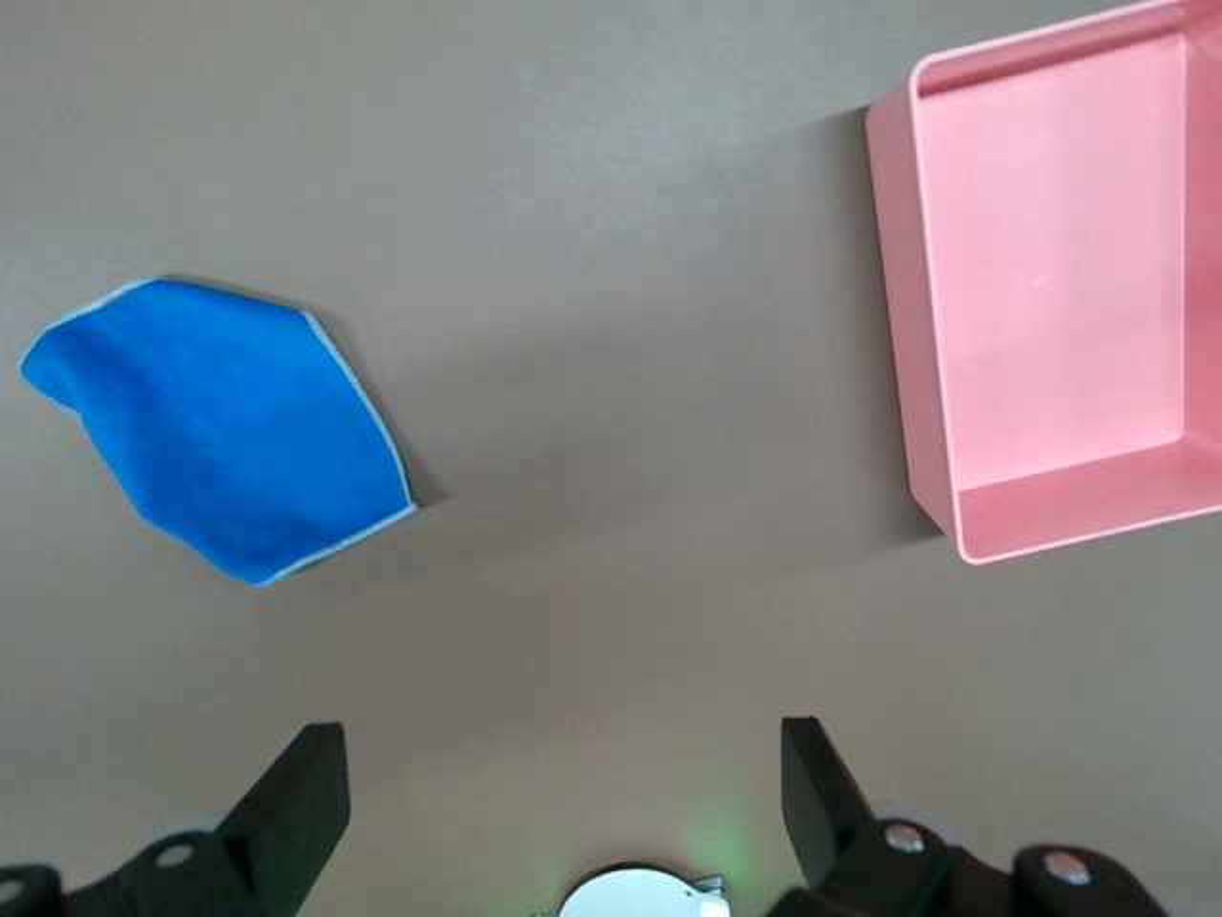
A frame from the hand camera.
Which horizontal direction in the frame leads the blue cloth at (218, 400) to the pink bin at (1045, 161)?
right
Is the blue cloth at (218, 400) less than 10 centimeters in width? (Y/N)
N
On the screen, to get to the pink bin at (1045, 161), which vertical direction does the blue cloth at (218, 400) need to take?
up
